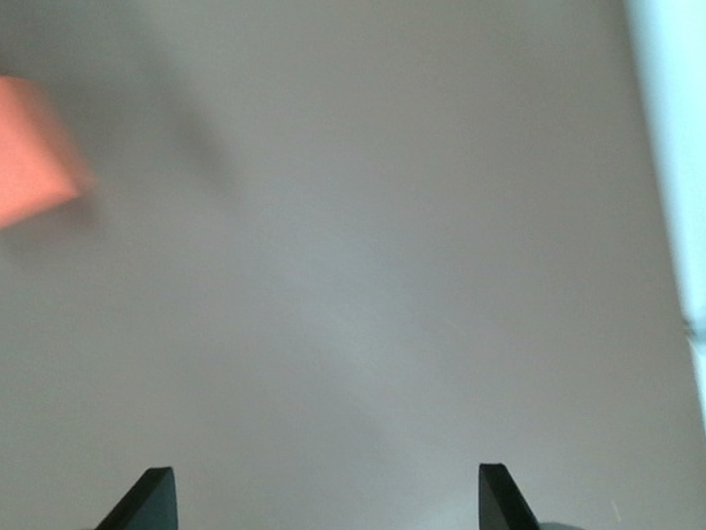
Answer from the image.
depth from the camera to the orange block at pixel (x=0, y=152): 27.0 centimeters
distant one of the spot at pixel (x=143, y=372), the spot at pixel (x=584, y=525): the spot at pixel (x=584, y=525)
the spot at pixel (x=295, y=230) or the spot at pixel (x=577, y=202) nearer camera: the spot at pixel (x=295, y=230)
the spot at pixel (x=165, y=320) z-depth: 36.4 centimeters
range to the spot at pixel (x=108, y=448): 37.9 centimeters
